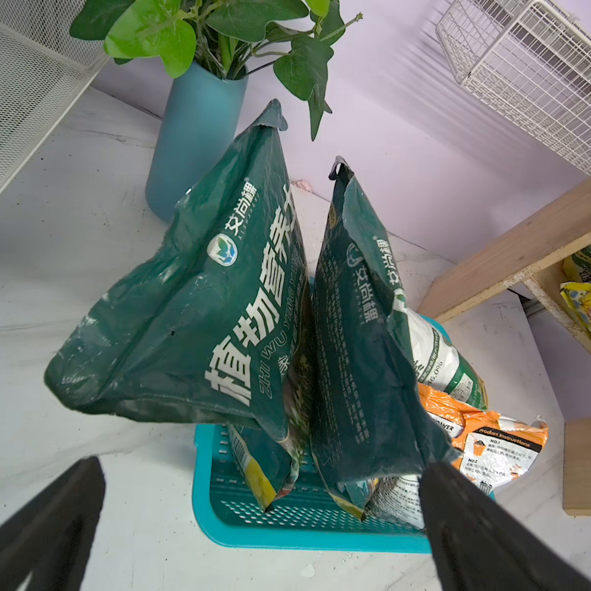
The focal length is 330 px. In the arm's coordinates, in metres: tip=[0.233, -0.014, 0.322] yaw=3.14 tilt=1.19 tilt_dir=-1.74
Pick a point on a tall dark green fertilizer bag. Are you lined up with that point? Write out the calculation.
Tall dark green fertilizer bag: pixel (191, 345)
Going straight down, the gripper lands at: (146, 550)
Gap right in the picture ≈ -0.021 m (measured parallel to the ground, though from here the point appears right of the landing spot)
Gap up in the picture ≈ 0.062 m
Picture right, in the arm's axes = (cos(yaw), sin(yaw)) = (cos(3.14), sin(3.14)) = (-1.000, 0.002)
Picture up, in the arm's axes = (-sin(yaw), cos(yaw)) = (-0.002, -1.000)
Move = gap right × picture right + gap up × picture up = -0.021 × (-1.000, 0.002) + 0.062 × (-0.002, -1.000) = (0.021, -0.062) m
Target = tip + move = (0.233, -0.014) + (0.021, -0.062) = (0.254, -0.076) m
Distance to move = √(0.021² + (-0.062)²) = 0.065 m
Lined up (within 0.02 m)? 0.065 ≥ 0.02, so no
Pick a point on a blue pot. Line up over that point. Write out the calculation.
Blue pot: pixel (204, 105)
Going straight down, the gripper lands at: (146, 550)
Gap right in the picture ≈ -0.045 m (measured parallel to the ground, though from here the point appears right of the landing spot)
Gap up in the picture ≈ 0.343 m
Picture right, in the arm's axes = (cos(yaw), sin(yaw)) = (cos(3.14), sin(3.14)) = (-1.000, 0.002)
Picture up, in the arm's axes = (-sin(yaw), cos(yaw)) = (-0.002, -1.000)
Move = gap right × picture right + gap up × picture up = -0.045 × (-1.000, 0.002) + 0.343 × (-0.002, -1.000) = (0.044, -0.343) m
Target = tip + move = (0.233, -0.014) + (0.044, -0.343) = (0.277, -0.357) m
Distance to move = √(0.044² + (-0.343)²) = 0.346 m
Already lined up (within 0.02 m)? 0.346 ≥ 0.02, so no
